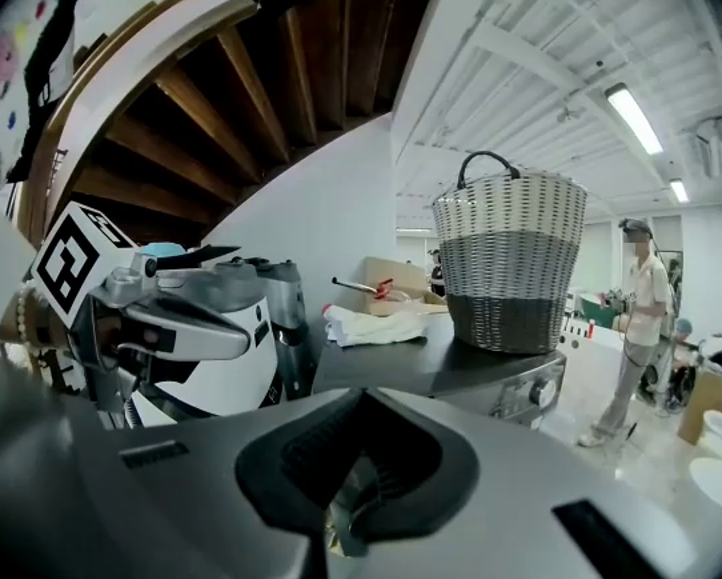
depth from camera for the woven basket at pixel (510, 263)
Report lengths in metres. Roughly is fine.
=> 0.38 metres.
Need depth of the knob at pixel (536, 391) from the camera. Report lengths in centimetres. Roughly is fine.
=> Looks like 32 centimetres.
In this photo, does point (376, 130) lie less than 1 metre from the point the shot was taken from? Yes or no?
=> No.
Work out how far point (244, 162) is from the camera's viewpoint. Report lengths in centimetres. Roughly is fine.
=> Somewhere near 113 centimetres.
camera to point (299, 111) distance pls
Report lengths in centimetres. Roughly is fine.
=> The depth is 104 centimetres.
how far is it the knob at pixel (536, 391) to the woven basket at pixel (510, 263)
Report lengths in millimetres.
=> roughly 288 millimetres
